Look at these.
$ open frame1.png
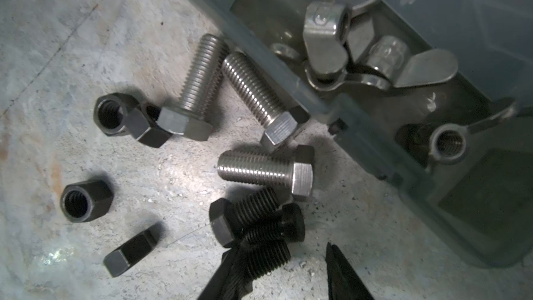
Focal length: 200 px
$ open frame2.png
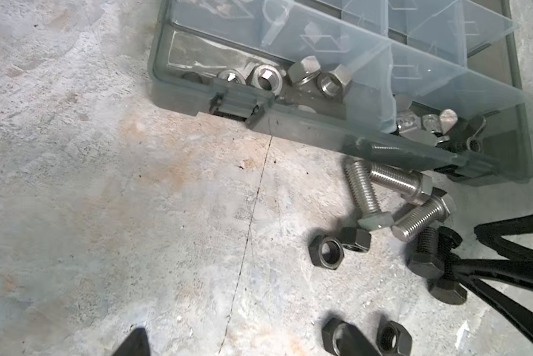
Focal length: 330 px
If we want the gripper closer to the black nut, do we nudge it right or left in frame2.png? Right.
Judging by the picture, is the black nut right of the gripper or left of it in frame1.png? Left.
